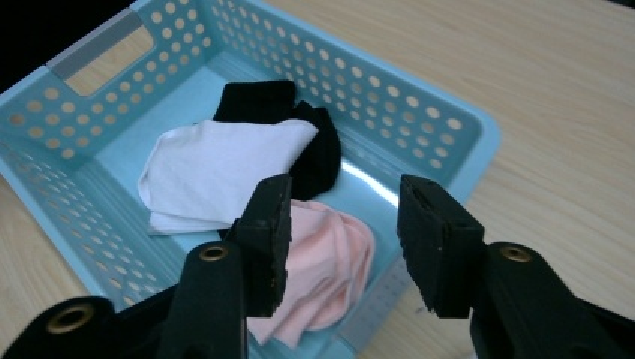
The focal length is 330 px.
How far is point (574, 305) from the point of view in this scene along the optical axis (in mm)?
53

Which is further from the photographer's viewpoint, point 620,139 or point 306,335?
point 620,139

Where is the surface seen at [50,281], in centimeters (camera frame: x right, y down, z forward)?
(-21.1, 8.1, 25.5)

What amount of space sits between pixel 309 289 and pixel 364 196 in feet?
0.29

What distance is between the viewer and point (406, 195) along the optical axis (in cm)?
9.0

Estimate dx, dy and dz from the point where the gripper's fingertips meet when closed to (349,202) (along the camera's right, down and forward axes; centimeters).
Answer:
(1.7, 1.2, 14.3)

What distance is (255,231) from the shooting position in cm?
7.2

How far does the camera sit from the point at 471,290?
73 mm

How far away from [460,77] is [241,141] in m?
0.21

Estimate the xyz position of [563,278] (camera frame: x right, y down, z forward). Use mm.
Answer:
(167, 68, 219)

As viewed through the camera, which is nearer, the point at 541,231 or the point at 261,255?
the point at 261,255

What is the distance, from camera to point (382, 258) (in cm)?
23.4

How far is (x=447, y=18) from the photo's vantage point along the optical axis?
0.34 meters

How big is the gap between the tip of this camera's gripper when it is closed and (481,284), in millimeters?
54

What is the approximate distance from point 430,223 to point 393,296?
0.08 meters

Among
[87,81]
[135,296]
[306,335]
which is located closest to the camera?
[135,296]

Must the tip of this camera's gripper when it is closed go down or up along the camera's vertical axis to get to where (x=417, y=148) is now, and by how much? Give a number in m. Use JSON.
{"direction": "up", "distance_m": 0.029}

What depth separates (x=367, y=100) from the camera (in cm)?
24.2

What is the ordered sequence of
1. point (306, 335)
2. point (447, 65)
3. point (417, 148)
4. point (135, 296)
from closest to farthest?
point (135, 296) → point (306, 335) → point (417, 148) → point (447, 65)

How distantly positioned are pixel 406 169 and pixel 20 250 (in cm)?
32.7

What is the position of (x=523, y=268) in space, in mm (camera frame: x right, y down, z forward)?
(40, 17, 62)

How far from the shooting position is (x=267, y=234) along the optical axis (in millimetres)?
72

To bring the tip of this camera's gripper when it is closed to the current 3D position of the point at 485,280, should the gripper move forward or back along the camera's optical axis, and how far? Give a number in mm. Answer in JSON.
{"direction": "back", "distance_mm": 48}

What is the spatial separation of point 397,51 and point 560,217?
0.20 m

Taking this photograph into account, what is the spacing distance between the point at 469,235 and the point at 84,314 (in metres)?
0.07

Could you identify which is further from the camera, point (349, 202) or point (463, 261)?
point (349, 202)

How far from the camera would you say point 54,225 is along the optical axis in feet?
0.60
